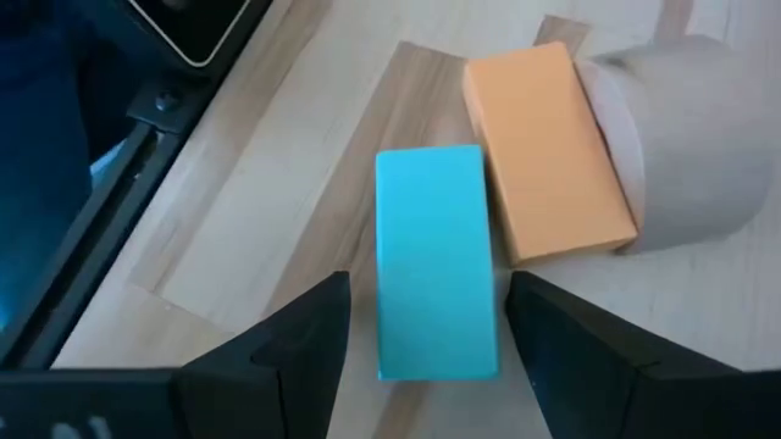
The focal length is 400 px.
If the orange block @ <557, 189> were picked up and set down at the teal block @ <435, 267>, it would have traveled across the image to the left.
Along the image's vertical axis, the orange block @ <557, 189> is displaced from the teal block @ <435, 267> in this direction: up.
